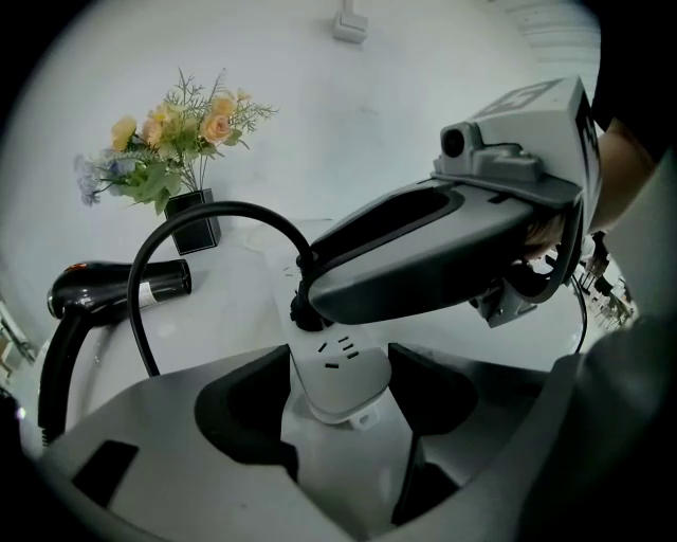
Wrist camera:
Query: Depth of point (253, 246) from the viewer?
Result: Approx. 30.0 centimetres
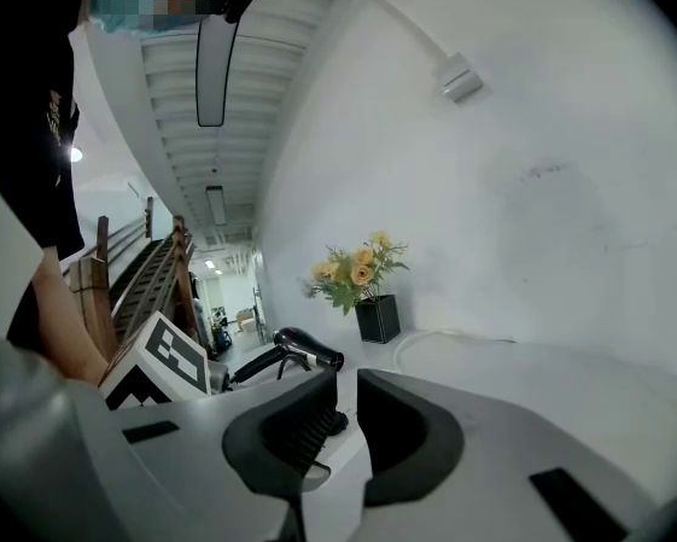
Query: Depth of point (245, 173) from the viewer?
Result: Approx. 233.1 centimetres
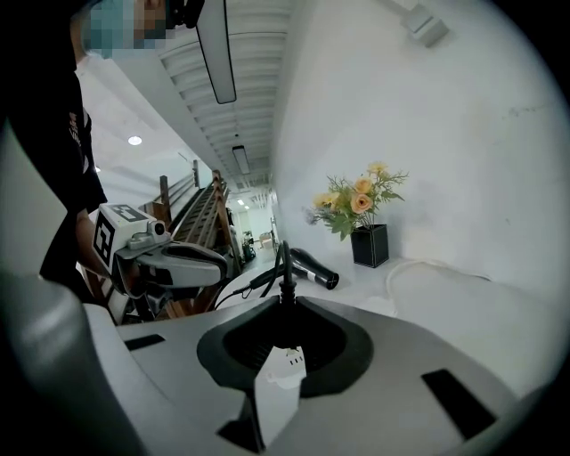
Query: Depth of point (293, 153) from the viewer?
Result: Approx. 132.7 centimetres
